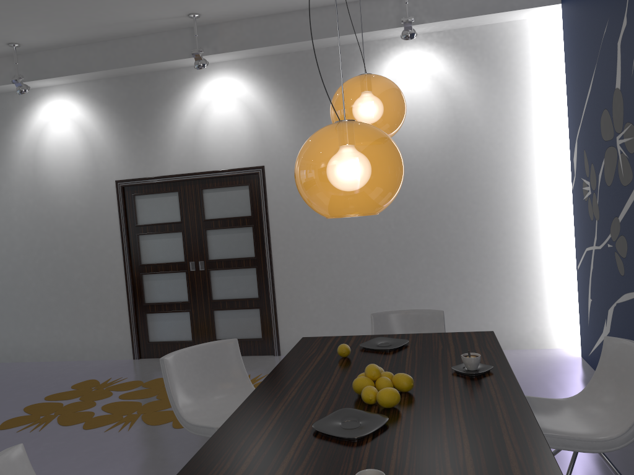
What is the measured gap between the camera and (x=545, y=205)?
209 inches

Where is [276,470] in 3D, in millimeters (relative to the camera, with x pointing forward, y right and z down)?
(1661, -123, 705)

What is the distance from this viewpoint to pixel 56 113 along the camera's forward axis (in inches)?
248

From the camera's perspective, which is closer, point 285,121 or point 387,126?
point 387,126

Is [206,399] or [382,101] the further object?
[206,399]

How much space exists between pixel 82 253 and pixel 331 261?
2.92 meters

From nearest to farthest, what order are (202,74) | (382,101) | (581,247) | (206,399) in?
(382,101) < (206,399) < (581,247) < (202,74)

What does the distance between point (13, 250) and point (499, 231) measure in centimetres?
554

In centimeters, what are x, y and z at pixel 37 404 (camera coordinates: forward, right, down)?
(495, -252, 151)

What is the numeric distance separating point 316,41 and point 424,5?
1.08 metres

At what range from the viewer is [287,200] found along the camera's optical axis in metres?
5.83

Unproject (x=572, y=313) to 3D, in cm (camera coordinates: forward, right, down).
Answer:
(533, 248, 74)

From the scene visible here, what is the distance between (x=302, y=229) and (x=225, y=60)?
197cm

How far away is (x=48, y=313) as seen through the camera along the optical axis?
6.50 m

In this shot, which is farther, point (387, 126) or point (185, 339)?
point (185, 339)

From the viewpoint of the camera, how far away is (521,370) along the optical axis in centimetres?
482

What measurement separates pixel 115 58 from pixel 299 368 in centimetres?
448

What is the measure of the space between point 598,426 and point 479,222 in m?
3.13

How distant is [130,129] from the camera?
20.1 ft

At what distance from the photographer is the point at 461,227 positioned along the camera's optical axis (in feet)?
18.0

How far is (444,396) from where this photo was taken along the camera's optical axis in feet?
7.09

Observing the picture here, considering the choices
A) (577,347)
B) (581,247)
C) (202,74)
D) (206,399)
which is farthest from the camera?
(202,74)

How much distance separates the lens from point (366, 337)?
10.6ft
